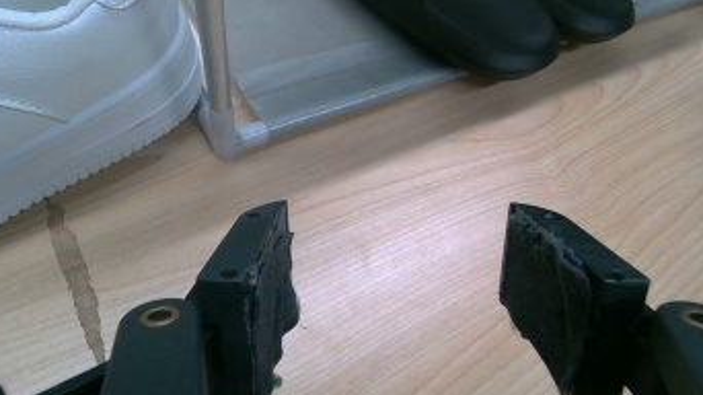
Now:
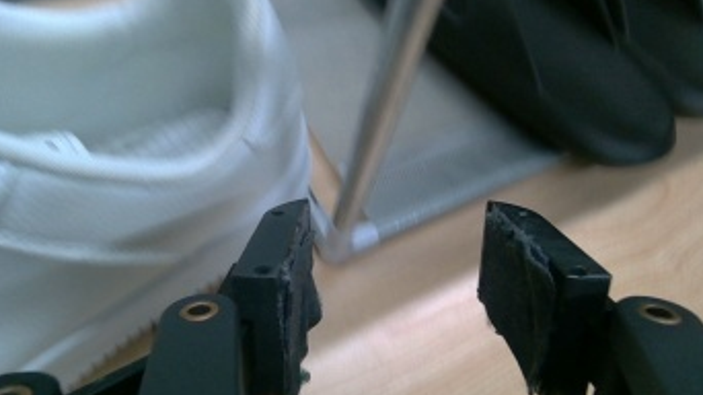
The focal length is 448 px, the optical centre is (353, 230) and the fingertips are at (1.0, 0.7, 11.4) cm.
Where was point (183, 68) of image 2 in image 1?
out of view
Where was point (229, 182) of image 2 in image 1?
[87, 38]
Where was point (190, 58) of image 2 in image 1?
out of view
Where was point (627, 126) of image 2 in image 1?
[515, 40]
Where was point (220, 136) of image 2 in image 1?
out of view
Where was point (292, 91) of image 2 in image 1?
out of view
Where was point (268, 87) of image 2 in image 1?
out of view
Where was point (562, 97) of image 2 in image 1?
[449, 11]
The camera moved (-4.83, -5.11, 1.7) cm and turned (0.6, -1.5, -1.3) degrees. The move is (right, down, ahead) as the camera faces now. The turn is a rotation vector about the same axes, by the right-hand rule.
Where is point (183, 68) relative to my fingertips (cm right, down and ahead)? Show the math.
Same point in image 1: out of view, so can't triangulate
Depth ≈ 18.1 cm
Right of the camera = (x - centre x) × depth / focal length = (183 - 353) × 18.1 / 448 = -6.9 cm
Down from the camera = (y - centre y) × depth / focal length = (68 - 230) × 18.1 / 448 = -6.5 cm
Offset = (right, down, depth) - fingertips = (-6.9, -6.5, 18.1) - (1.0, 0.7, 11.4) = (-7.9, -7.2, 6.7) cm
Between the fingers? no
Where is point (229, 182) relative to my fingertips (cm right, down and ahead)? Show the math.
Same point in image 1: (87, 38)
Lens distortion: small
With the camera's turn undone = (87, 38) rotated by (-0.6, 1.5, 1.3) degrees = (108, 41)
Shift in y = 41 - 182 = -141 px
Pixels from centre = 41 - 230 = -189 px
Depth = (focal length × move down - pixels from centre × move ahead) / shift = (448 × (-5.11) - (-189) × 1.7) / (-141) = (-2289.28 - (-321.3)) / (-141) = -1967.98 / (-141) = 14.0 cm
Right of the camera = (x - centre x) × depth / focal length = (229 - 353) × 14.0 / 448 = -3.9 cm
Down from the camera = (y - centre y) × depth / focal length = (182 - 230) × 14.0 / 448 = -1.5 cm
Offset = (right, down, depth) - fingertips = (-3.9, -1.5, 14.0) - (1.0, 0.7, 11.4) = (-4.9, -2.2, 2.6) cm
Between the fingers? no
